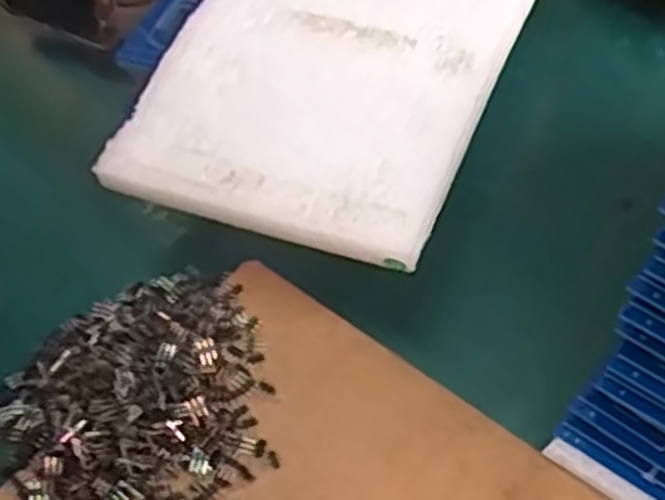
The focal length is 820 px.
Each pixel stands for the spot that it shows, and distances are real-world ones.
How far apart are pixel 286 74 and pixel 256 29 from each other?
35 millimetres

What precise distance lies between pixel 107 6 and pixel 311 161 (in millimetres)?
182

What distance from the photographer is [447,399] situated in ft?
1.083

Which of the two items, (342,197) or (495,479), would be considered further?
(342,197)

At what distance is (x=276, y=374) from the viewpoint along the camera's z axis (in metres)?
0.355

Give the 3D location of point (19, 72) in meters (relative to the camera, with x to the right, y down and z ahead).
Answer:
(-0.182, -0.102, 0.545)

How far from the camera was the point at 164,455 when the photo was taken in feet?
1.100

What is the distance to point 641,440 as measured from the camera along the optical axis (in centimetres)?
28.8

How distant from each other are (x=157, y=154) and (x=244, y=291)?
0.228 ft

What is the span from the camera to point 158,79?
411 mm

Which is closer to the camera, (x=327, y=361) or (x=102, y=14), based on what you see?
(x=327, y=361)

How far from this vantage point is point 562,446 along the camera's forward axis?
0.989ft

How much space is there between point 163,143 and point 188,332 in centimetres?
8.5

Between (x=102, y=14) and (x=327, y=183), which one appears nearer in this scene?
(x=327, y=183)

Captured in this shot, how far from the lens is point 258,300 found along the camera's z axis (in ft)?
1.245

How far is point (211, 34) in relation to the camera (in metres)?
0.414

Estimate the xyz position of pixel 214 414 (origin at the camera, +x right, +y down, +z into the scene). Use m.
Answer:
(-0.048, 0.068, 0.344)

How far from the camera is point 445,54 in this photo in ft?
1.237

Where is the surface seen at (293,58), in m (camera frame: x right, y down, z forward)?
(-0.015, -0.085, 0.393)

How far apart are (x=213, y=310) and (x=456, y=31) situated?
0.542 feet

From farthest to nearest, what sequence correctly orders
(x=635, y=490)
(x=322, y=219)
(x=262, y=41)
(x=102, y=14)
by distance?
(x=102, y=14) > (x=262, y=41) > (x=322, y=219) > (x=635, y=490)

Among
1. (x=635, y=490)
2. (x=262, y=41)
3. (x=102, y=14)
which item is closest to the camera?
(x=635, y=490)

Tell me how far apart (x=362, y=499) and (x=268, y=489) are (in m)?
0.038
